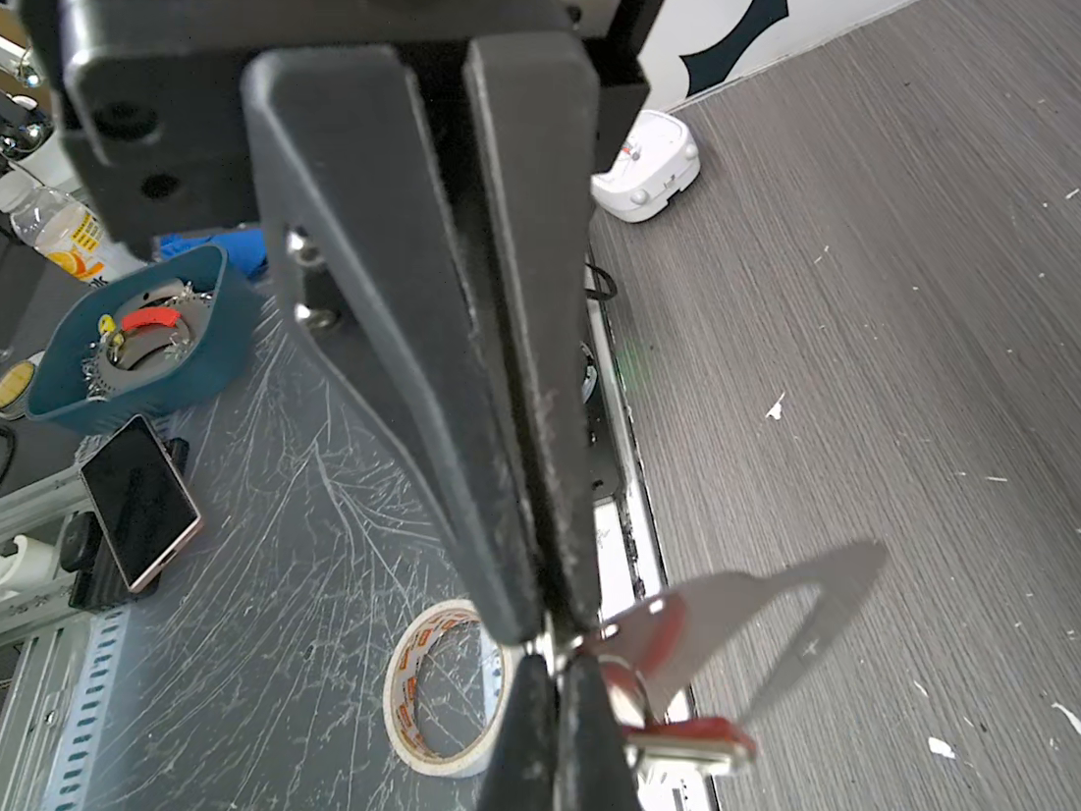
Would lifting the phone straight up in the picture leave it on the left side of the image?
[a] yes
[b] no
Answer: [a] yes
If this photo were printed across a two-page spread, which page would the phone be on, right or left?
[a] left
[b] right
Answer: [a] left
